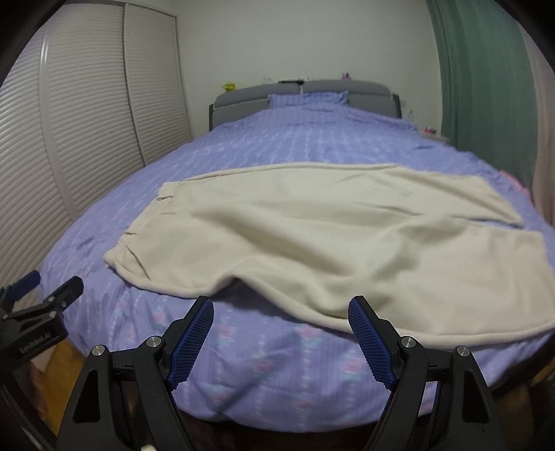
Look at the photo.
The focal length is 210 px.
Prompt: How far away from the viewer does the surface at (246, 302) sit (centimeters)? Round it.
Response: 25 centimeters

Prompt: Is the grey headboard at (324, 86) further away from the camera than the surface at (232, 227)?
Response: yes

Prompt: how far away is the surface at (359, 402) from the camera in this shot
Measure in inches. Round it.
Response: 7 inches

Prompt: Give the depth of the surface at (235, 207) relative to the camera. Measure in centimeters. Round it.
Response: 35 centimeters

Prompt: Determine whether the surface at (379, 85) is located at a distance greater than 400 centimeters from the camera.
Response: no

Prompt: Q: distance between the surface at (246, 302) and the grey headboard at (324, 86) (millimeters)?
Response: 2069 millimeters

